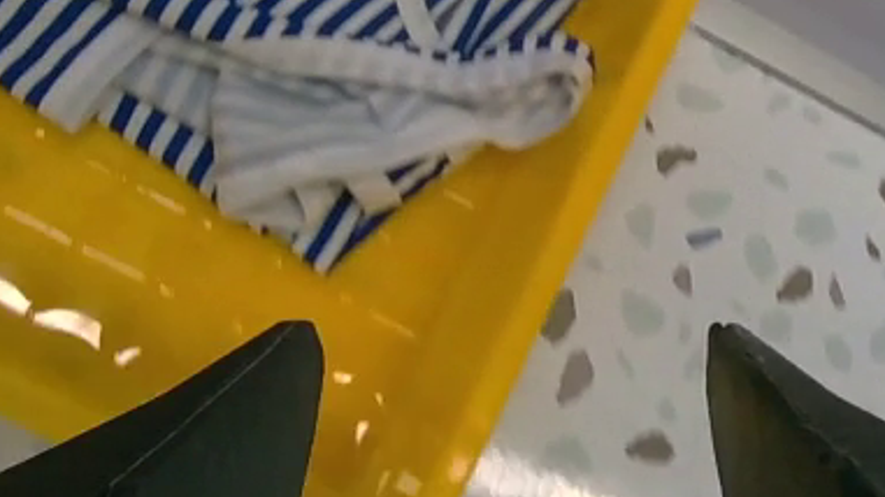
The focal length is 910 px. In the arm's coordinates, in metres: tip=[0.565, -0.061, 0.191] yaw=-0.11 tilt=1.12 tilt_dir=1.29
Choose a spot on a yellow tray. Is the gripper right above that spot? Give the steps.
Yellow tray: at (154, 305)
Where the gripper would land: (362, 386)
Error right in the picture ≈ -0.067 m
Error up in the picture ≈ 0.024 m
Picture right, in the arm's axes = (cos(yaw), sin(yaw)) = (cos(-0.11), sin(-0.11)) = (0.994, -0.110)
Picture up, in the arm's axes = (-sin(yaw), cos(yaw)) = (0.110, 0.994)
Move = error right × picture right + error up × picture up = -0.067 × (0.994, -0.110) + 0.024 × (0.110, 0.994) = (-0.064, 0.031) m
Goal = tip + move = (0.565, -0.061) + (-0.064, 0.031) = (0.501, -0.030) m
Length of the move = √((-0.064)² + 0.031²) = 0.071 m
Lined up (within 0.02 m)? 0.071 ≥ 0.02, so no
